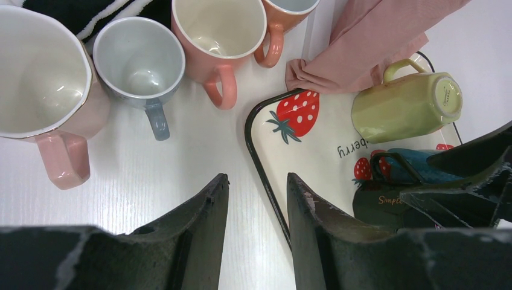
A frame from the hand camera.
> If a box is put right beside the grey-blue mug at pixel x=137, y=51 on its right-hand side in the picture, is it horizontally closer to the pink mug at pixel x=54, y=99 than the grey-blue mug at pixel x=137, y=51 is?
No.
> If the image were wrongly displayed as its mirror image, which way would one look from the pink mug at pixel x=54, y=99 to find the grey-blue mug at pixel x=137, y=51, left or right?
Left.
